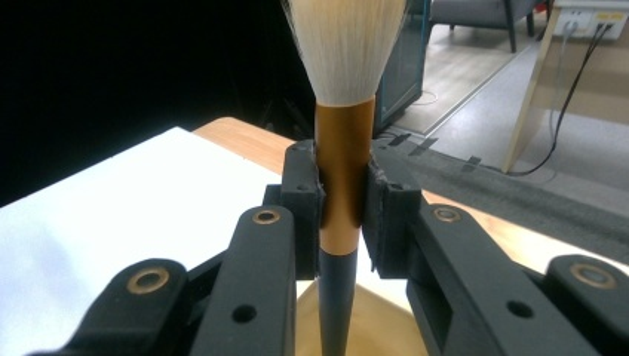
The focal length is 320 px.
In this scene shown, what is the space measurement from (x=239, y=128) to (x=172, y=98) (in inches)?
20.23

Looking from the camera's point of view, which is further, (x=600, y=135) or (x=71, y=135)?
(x=600, y=135)

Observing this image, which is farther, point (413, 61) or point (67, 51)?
point (413, 61)

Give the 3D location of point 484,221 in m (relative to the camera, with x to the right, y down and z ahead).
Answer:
(0.194, 0.050, 0.366)

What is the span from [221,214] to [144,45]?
738 millimetres

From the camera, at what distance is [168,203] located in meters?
0.425

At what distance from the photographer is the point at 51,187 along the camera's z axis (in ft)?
1.568

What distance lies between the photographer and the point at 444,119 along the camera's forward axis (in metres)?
1.853

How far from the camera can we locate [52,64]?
721 millimetres

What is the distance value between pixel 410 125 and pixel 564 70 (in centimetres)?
80.9

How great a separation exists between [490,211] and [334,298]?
1319mm

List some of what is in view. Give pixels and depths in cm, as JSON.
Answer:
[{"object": "brush", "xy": [341, 149], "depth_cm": 9.2}]

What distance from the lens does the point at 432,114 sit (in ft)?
6.269

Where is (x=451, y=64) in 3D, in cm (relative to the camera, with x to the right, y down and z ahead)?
(108.5, -89.3, 253.3)

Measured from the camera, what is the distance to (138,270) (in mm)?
61

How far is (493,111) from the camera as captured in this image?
6.110 feet

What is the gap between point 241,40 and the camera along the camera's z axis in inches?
48.72
